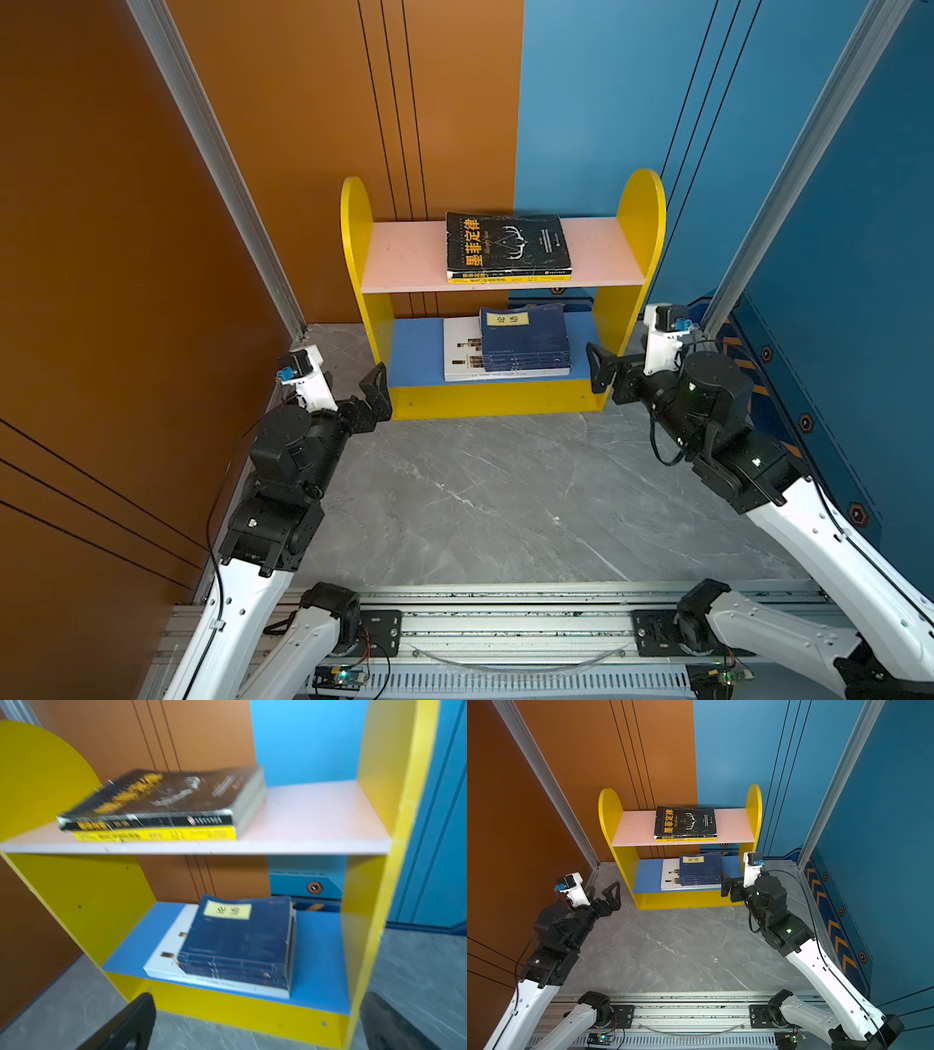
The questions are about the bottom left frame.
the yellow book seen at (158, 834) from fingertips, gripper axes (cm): left by 10, up by 3 and forward by 16
